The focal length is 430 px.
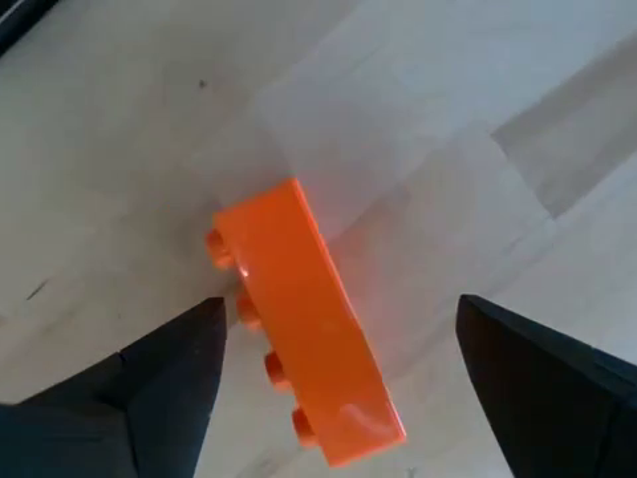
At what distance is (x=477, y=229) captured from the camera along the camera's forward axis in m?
0.127

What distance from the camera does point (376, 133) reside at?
121 millimetres

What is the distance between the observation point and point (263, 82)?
0.382ft

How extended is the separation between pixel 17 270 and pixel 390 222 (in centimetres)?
10.6

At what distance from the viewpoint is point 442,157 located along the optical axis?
12.3cm

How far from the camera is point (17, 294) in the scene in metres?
0.119

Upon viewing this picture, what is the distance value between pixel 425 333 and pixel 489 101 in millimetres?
69

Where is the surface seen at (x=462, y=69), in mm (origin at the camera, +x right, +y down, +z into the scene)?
(40, -47, 120)

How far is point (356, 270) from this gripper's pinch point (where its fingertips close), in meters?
0.019

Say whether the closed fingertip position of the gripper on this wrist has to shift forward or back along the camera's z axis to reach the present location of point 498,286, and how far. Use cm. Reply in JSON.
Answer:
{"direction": "forward", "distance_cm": 2.0}

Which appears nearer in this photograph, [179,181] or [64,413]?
[64,413]

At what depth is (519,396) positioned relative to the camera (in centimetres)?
8.1

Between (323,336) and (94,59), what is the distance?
0.306 ft

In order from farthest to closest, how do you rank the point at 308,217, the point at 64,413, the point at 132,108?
the point at 132,108 > the point at 308,217 > the point at 64,413

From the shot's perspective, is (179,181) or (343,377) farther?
(179,181)

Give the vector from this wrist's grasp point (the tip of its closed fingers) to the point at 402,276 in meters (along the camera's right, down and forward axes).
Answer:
(0.017, -0.008, 0.018)

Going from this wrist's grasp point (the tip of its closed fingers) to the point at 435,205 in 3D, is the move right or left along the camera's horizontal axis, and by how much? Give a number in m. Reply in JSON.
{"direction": "right", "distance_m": 0.026}

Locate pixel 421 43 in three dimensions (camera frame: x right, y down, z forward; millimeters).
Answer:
(28, -53, 118)

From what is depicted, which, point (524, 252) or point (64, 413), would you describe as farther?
point (524, 252)

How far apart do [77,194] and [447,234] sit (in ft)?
0.344

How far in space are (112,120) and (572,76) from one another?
12.8cm

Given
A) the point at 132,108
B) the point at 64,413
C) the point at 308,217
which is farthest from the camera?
the point at 132,108

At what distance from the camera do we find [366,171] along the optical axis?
4.81 inches

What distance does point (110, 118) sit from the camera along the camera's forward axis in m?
0.114

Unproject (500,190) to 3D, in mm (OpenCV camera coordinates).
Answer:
(53, -14, 126)

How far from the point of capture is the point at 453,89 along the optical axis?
4.76 inches

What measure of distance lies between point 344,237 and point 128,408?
0.077m
